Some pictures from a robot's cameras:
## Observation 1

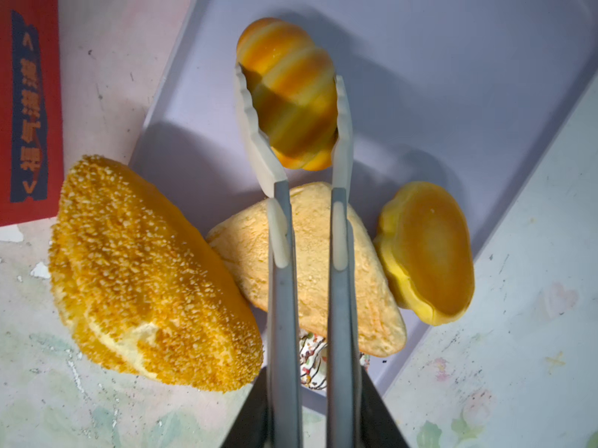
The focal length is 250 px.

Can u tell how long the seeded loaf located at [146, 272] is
Around 0.151 m
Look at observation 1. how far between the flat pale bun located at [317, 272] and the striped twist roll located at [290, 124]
Around 0.085 m
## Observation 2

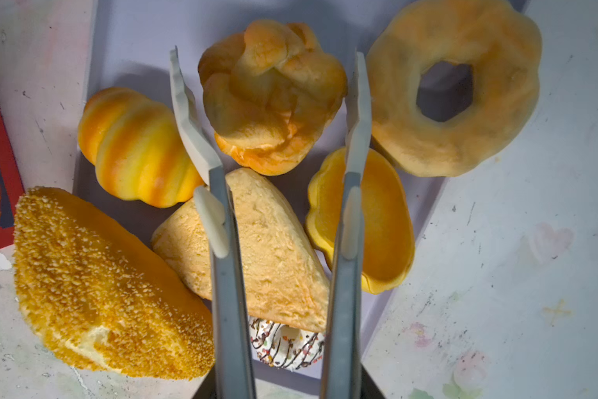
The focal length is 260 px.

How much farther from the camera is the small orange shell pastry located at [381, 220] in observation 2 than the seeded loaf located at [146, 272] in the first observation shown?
0.033 m
